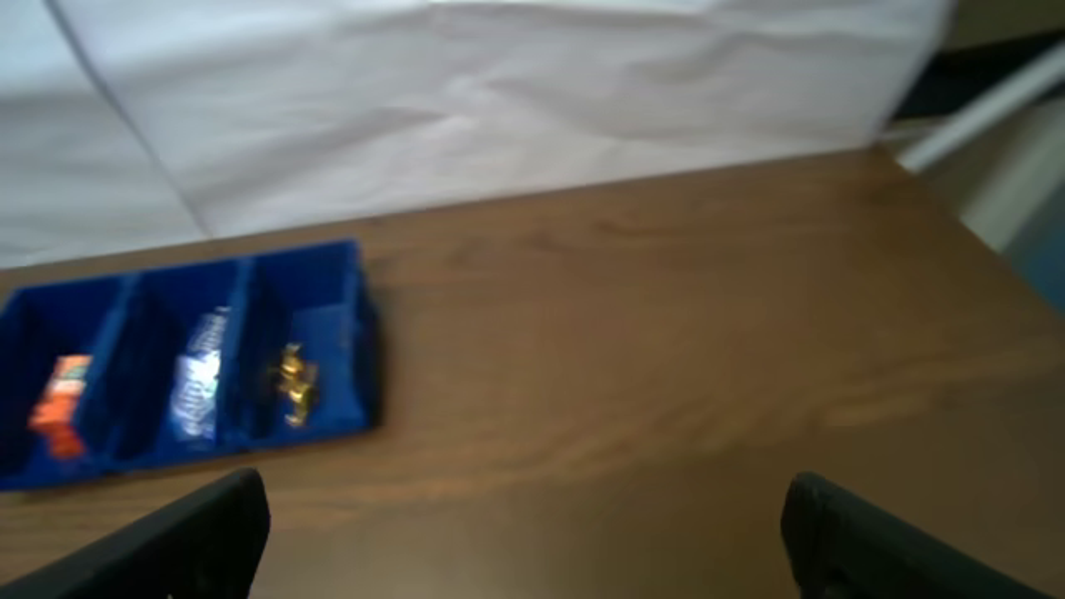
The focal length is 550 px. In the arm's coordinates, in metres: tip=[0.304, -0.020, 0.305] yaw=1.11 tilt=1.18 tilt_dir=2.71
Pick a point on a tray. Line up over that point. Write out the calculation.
Tray: at (358, 358)
Spot straight below the gripper: below the image
Offset right in the image ≈ -0.156 m
Offset up in the image ≈ 0.199 m
Image right, in the arm's axes = (cos(yaw), sin(yaw)) = (cos(1.11), sin(1.11)) = (0.445, 0.896)
Image up, in the arm's axes = (-sin(yaw), cos(yaw)) = (-0.896, 0.445)
Move = offset right × image right + offset up × image up = -0.156 × (0.445, 0.896) + 0.199 × (-0.896, 0.445) = (-0.248, -0.051) m
Goal = tip + move = (0.304, -0.020) + (-0.248, -0.051) = (0.056, -0.071) m
Length of the move = √((-0.248)² + (-0.051)²) = 0.253 m
Lined up before moving (within 0.02 m)? 0.253 ≥ 0.02, so no
